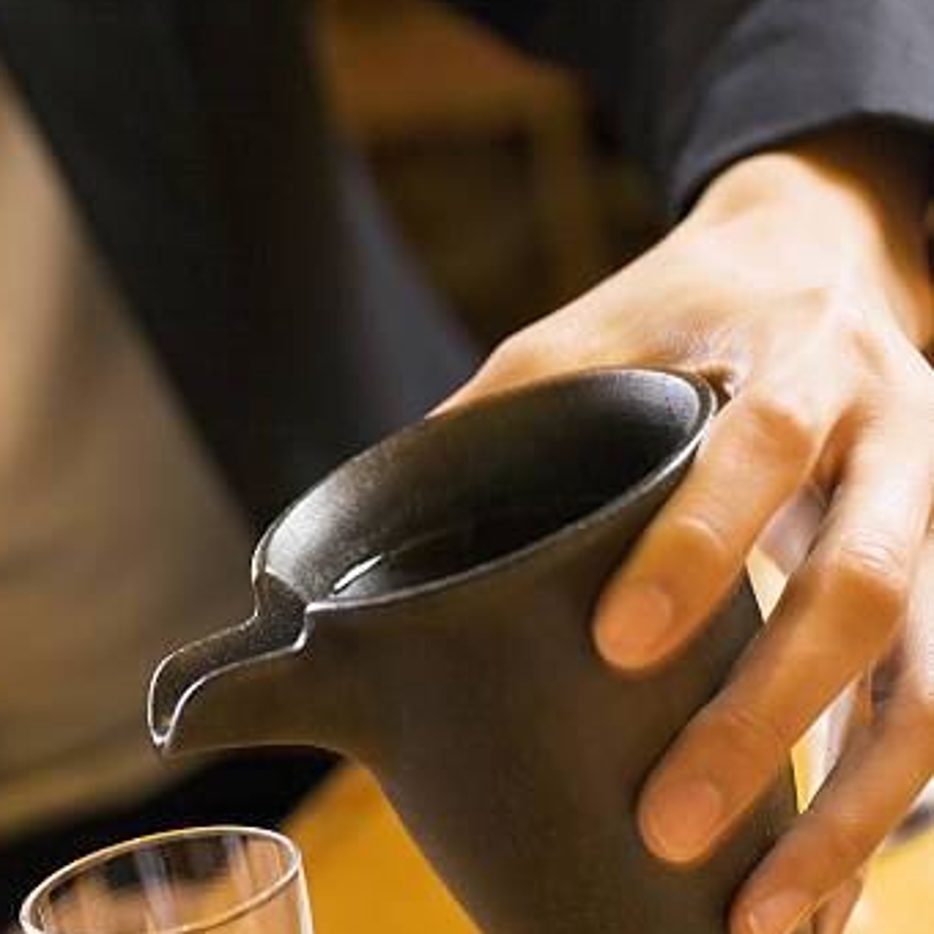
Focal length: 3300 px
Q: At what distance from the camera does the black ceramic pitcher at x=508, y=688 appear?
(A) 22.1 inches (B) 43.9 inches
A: A
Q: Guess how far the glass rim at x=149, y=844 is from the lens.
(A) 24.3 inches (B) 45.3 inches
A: A
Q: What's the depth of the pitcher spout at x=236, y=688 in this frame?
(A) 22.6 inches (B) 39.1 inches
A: A
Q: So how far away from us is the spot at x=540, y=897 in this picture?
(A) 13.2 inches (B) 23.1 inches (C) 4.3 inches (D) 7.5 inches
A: B
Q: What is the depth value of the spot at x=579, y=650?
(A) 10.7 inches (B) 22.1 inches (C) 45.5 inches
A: B
